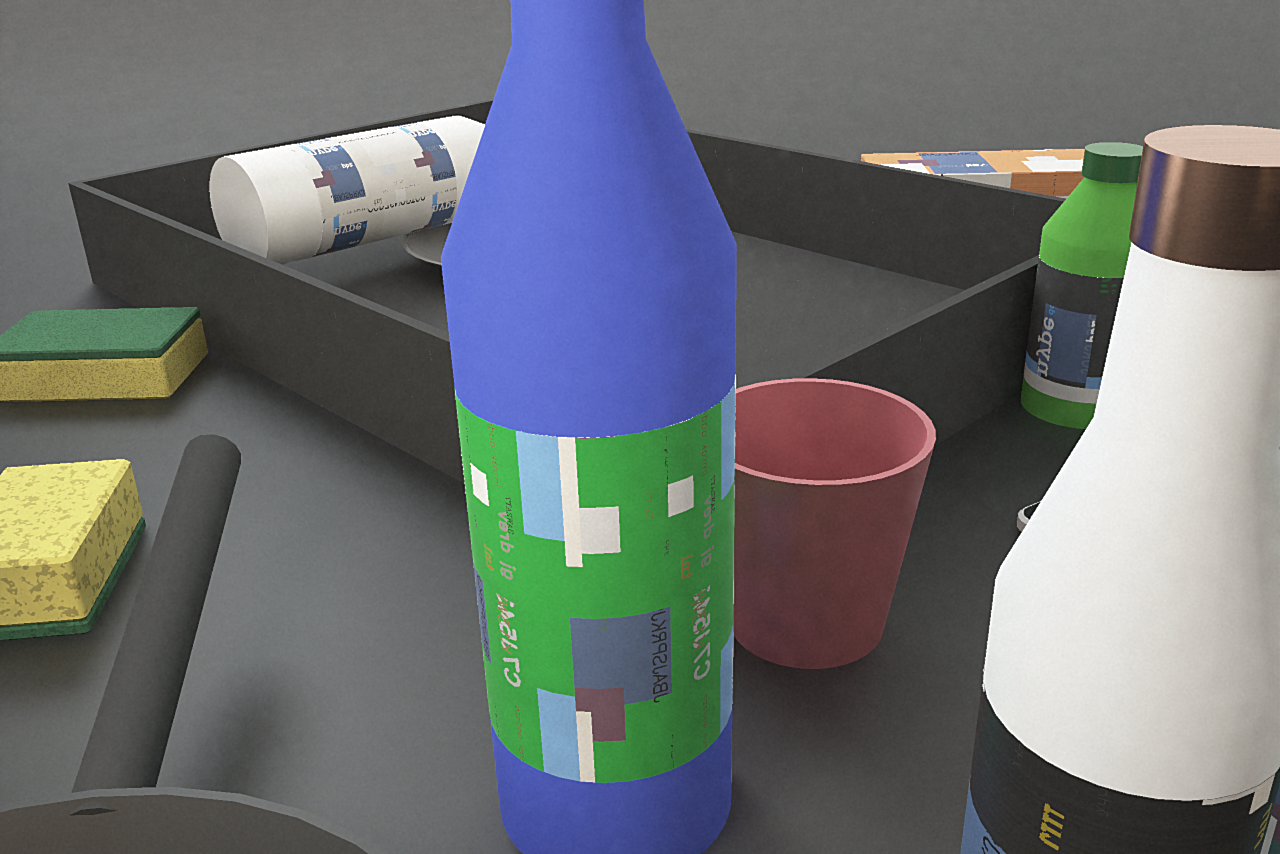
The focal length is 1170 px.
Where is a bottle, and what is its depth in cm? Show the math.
Pixel: (343, 189)
Endpoints: (342, 136), (362, 244)
Span in pixels = √((362 - 342)² + (244 - 136)²) = 110 px
Real span ≈ 7.4 cm
Depth = focal length · real span / span in pixels = 1170 · 7.4 / 110 = 78.7 cm
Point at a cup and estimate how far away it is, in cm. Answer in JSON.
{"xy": [822, 530], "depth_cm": 40.2}
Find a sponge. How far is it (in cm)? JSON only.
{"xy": [100, 354], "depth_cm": 66.4}
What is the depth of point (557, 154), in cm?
26.8
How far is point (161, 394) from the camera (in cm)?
67.5
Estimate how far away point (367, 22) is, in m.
2.177
